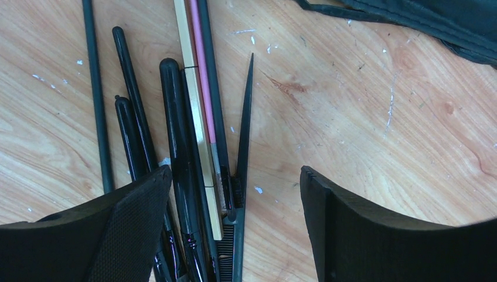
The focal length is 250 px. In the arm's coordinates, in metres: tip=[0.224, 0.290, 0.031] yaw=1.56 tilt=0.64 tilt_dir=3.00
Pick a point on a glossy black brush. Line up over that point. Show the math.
Glossy black brush: at (102, 137)
Spot straight below the gripper: (234, 163)
Error right in the picture ≈ -0.080 m
Error up in the picture ≈ 0.019 m
Picture right, in the arm's axes = (cos(yaw), sin(yaw)) = (cos(1.56), sin(1.56)) = (0.011, 1.000)
Picture up, in the arm's axes = (-sin(yaw), cos(yaw)) = (-1.000, 0.011)
Move = error right * picture right + error up * picture up = -0.080 * (0.011, 1.000) + 0.019 * (-1.000, 0.011) = (-0.020, -0.080) m
Goal = tip + move = (0.224, 0.290) + (-0.020, -0.080) = (0.204, 0.210) m
Distance to move = sqrt((-0.020)^2 + (-0.080)^2) = 0.082 m
Lined up to begin with (within 0.02 m)? 0.082 >= 0.02, so no
